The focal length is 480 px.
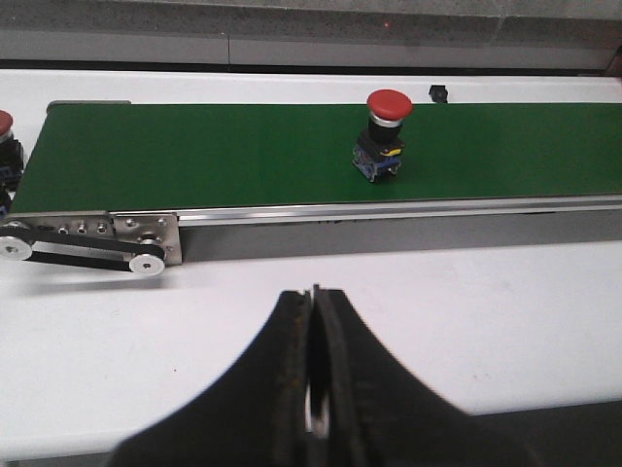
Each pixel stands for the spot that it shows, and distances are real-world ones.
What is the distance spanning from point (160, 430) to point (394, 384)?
36mm

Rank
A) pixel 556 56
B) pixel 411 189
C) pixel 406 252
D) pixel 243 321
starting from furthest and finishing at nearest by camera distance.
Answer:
pixel 556 56, pixel 406 252, pixel 411 189, pixel 243 321

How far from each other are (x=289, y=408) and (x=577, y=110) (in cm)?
58.3

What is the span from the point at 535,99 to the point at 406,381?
70.9 cm

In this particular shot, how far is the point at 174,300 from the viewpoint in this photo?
0.412 m

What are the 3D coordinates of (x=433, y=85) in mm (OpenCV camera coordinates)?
(171, -178, 672)

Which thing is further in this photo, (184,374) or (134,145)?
(134,145)

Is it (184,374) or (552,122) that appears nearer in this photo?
(184,374)

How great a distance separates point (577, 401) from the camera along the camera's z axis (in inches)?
15.02

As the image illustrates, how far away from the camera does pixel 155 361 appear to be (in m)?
0.372

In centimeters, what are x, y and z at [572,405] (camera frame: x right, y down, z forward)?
(20.6, 15.3, 38.0)

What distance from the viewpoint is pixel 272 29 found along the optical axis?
630 mm

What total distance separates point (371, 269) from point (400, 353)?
8.6cm

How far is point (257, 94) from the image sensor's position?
0.635 meters

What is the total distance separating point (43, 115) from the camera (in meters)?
0.565

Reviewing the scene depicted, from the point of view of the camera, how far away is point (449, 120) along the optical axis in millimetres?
511

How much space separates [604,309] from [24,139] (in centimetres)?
61.9

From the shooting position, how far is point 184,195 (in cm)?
40.3

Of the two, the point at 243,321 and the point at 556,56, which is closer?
the point at 243,321

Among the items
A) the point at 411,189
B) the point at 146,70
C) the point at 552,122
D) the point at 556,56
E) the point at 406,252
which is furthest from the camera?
the point at 556,56

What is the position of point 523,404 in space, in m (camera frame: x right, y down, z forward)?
(0.165, 0.150, 0.375)

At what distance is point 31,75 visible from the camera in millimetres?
617

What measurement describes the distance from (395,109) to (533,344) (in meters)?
0.233
